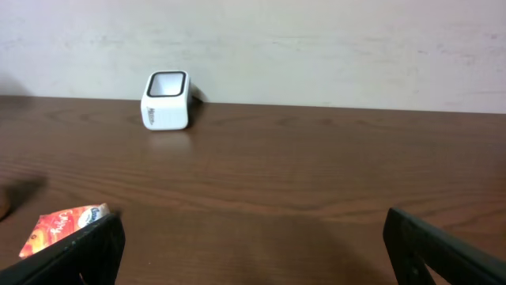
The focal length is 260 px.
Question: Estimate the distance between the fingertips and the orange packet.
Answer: 27.6 centimeters.

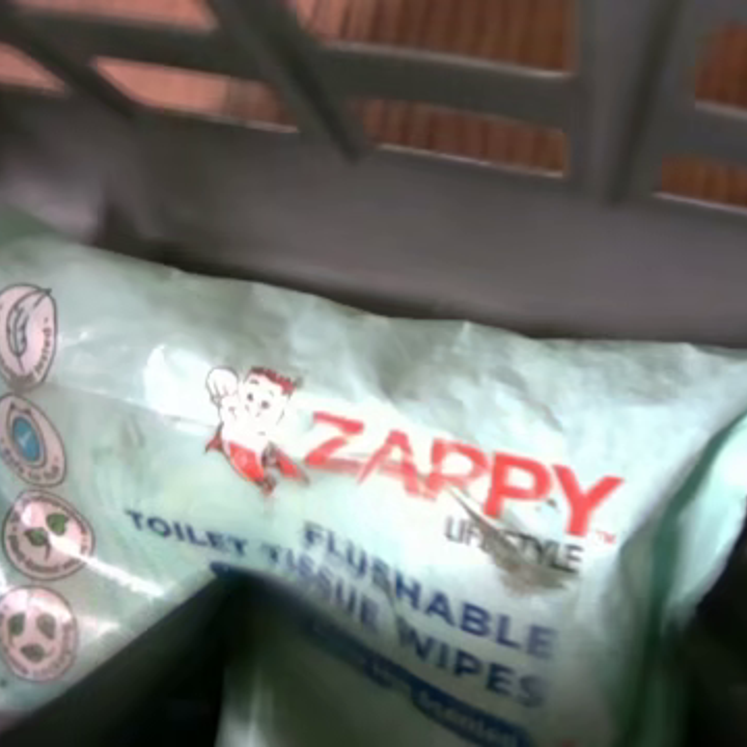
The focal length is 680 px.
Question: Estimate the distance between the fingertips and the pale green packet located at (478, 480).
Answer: 3.4 centimeters.

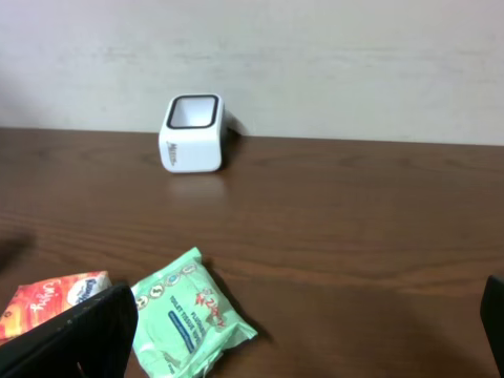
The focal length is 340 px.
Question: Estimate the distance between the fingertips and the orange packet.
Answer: 28.0 centimeters.

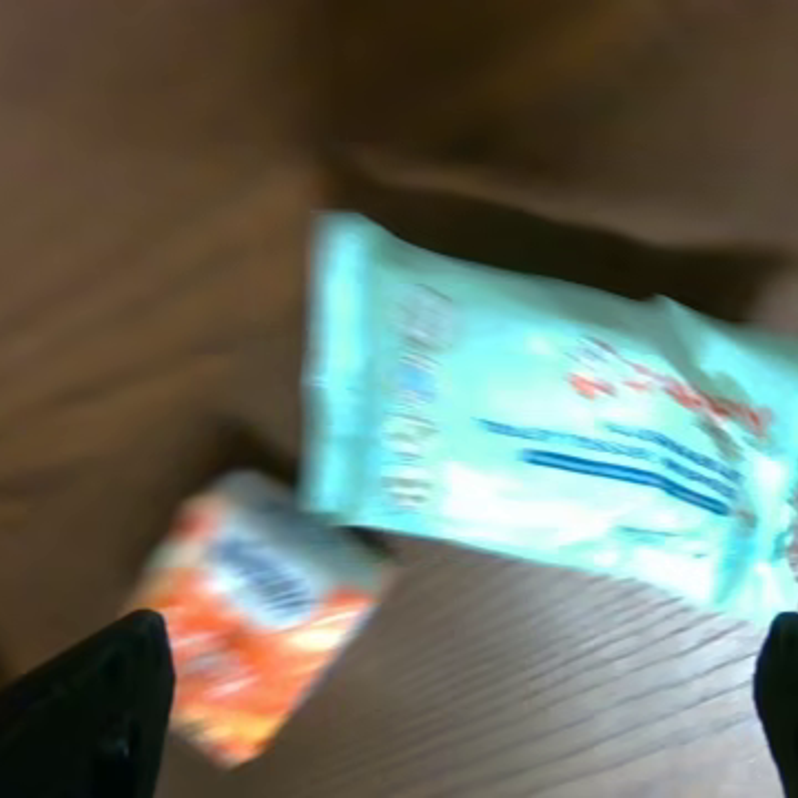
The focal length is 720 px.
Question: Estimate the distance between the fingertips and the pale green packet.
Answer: 7.5 centimeters.

